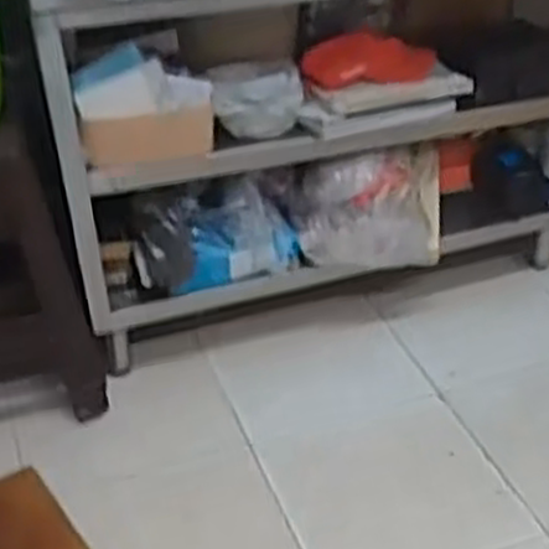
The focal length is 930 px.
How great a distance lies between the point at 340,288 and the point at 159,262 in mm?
438

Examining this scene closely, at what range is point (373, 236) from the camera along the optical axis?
6.046 feet

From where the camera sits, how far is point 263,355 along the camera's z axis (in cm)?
191.9

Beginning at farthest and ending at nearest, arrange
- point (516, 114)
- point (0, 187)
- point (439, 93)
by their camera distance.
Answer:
point (516, 114) → point (439, 93) → point (0, 187)

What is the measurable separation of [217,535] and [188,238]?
1.803ft

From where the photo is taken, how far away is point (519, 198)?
2129 mm

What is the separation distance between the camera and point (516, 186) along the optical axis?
2.127 metres

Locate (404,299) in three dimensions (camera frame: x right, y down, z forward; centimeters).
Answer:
(28.7, 5.5, 203.5)

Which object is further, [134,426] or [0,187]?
[134,426]

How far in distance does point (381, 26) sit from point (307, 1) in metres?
0.207

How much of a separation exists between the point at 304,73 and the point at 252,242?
0.338 m

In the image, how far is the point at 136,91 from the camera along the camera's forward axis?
1563 millimetres

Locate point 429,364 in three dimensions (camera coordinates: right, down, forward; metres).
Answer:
(0.329, 0.192, 1.949)

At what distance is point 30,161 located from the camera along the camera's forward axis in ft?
5.272

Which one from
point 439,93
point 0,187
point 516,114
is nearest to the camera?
point 0,187

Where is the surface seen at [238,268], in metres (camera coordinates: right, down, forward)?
(-0.069, -0.011, 1.822)

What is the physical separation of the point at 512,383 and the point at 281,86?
0.787 metres

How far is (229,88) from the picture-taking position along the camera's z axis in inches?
65.28

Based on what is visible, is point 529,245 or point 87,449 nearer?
point 87,449

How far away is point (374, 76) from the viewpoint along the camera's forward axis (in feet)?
5.932

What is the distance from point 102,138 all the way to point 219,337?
51.3 cm

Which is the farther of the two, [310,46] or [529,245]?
[529,245]

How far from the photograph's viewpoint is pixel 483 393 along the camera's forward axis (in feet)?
6.353
